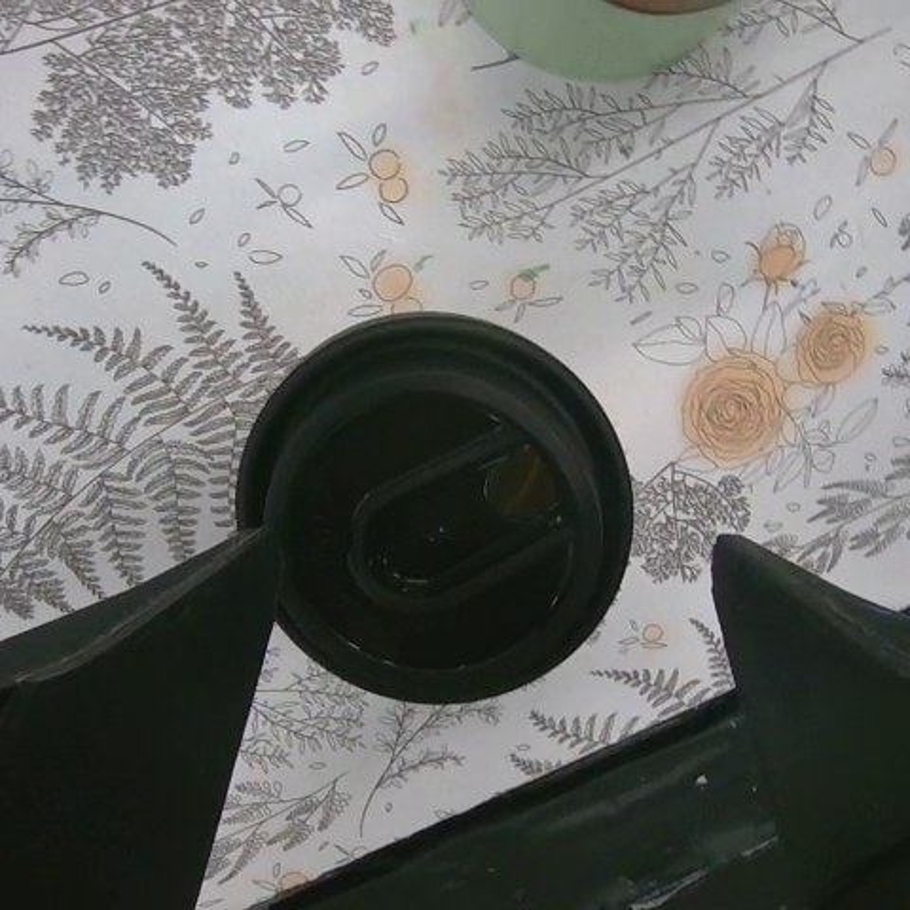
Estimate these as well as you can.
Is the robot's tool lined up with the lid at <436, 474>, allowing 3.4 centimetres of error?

Yes.

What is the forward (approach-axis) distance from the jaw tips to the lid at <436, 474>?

The axial distance from the jaws to the lid at <436, 474> is 1.3 centimetres.

